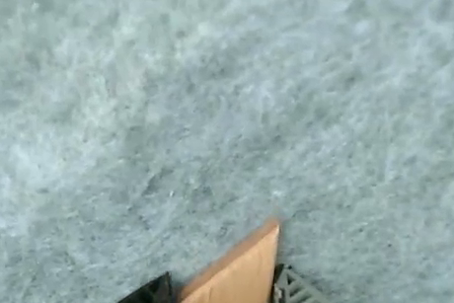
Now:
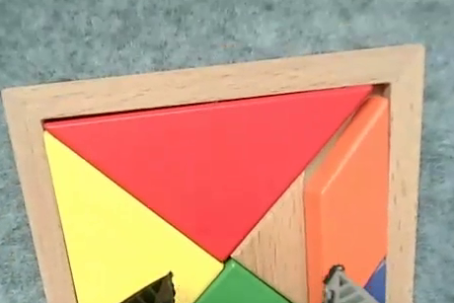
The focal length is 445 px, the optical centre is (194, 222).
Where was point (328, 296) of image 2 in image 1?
on the gripper
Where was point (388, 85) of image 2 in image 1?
out of view
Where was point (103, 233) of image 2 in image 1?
out of view
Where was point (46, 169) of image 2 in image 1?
out of view
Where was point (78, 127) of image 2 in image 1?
out of view
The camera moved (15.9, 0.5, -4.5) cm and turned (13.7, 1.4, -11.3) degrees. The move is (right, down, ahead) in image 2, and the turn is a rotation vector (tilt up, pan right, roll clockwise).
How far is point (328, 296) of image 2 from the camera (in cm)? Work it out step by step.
Match in image 1: it moves with the camera, so can't triangulate
Depth by eye ≈ 11.4 cm
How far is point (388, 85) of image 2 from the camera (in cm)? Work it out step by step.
Match in image 1: out of view, so can't triangulate
Depth by eye ≈ 12.8 cm
